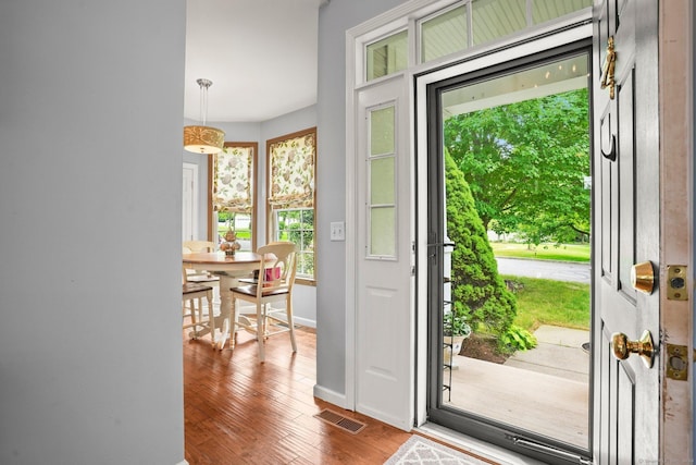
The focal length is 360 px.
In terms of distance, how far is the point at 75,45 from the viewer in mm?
1359

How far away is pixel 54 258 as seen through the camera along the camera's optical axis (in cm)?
132

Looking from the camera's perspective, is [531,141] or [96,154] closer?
[96,154]

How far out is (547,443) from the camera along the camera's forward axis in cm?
176

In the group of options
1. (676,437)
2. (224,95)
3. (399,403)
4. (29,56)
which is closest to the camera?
(676,437)

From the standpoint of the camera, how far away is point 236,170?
16.8 ft

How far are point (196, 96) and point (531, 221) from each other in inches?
149

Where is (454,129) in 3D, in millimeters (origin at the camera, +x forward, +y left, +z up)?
(2877, -847, 825)

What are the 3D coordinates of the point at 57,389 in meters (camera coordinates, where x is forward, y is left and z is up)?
(1.32, 1.07, -0.57)

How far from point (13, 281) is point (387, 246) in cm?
167

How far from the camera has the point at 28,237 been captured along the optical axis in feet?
4.15

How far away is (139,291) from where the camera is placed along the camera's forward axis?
1.53m

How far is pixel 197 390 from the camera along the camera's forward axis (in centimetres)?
258

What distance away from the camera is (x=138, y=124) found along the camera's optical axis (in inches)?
59.8

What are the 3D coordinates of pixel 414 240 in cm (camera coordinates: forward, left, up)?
(207, -38, -4)

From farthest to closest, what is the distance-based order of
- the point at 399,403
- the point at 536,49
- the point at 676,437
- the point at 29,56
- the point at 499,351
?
the point at 499,351
the point at 399,403
the point at 536,49
the point at 29,56
the point at 676,437

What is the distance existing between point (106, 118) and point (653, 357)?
5.93 feet

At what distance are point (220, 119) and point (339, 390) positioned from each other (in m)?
4.12

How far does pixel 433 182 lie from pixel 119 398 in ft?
6.07

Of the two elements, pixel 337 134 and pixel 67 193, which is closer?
pixel 67 193

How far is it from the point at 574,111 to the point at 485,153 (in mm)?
652

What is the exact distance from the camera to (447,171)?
289 centimetres

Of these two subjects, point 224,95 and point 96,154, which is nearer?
point 96,154
